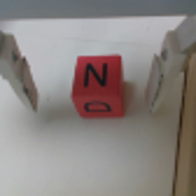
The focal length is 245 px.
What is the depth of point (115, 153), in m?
0.180
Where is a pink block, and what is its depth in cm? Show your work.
Position in the image: (97, 89)
Edge pixels: (98, 57), (98, 115)
Size in the image = 115 - 57 = 58 px
Actual size: about 4.3 cm
Distance from the camera = focal length * actual size / size in the image = 245 * 4.3 / 58 = 18.2 cm
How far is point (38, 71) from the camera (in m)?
0.228
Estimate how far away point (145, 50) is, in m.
0.223
